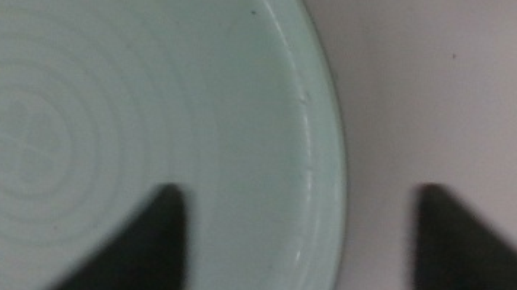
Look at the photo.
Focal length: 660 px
The TCP must translate sideways to align with the green bowl near <13, 93>, by 7.6 centimetres left.
The axial distance from the jaws to the green bowl near <13, 93> is 7.1 centimetres.
